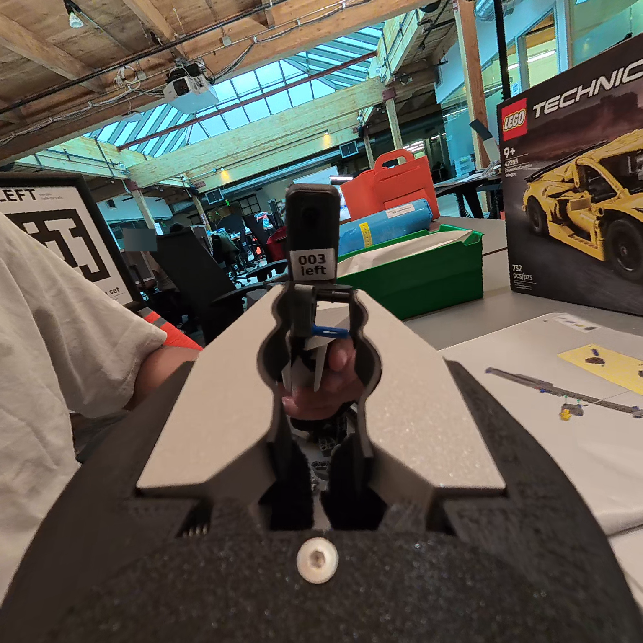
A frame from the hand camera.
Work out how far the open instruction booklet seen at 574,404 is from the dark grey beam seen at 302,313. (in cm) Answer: I get 25.7 cm.
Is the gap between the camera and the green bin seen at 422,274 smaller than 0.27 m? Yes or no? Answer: No.
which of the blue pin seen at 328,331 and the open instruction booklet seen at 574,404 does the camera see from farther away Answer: The open instruction booklet is further.
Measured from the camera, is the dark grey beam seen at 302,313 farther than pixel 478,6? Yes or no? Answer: No.
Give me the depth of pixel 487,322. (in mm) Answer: Somewhere near 458 mm.
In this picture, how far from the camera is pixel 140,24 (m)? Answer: Close to 3.859 m.
